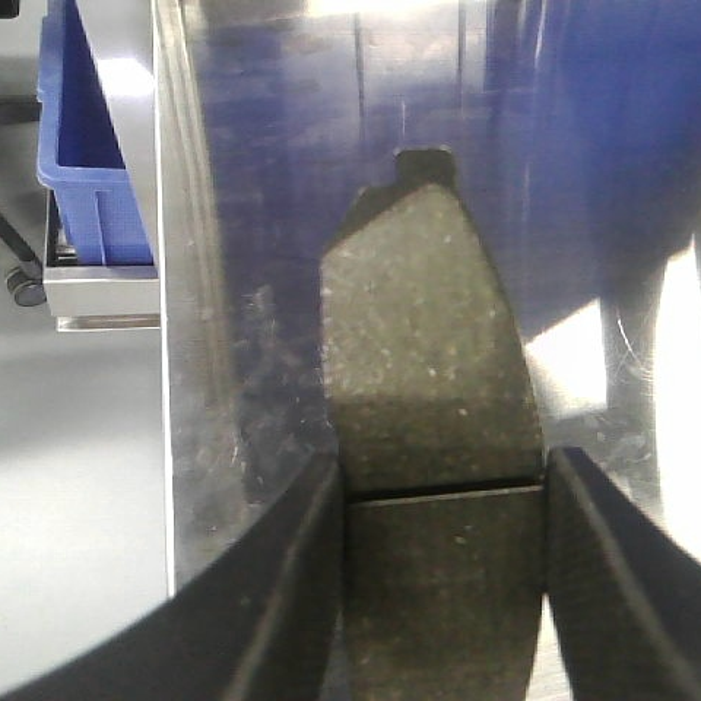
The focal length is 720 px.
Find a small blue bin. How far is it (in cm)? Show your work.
Position in the image: (81, 167)
Edges: (41, 38), (110, 265)
Apparent size = √((110 - 41)² + (265 - 38)²) = 237 px
True size ≈ 24.6 cm
Depth = focal length × true size / apparent size = 720 × 24.6 / 237 = 74.7 cm
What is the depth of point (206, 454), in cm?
28.4
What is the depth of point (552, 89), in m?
0.44
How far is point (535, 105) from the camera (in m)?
0.43
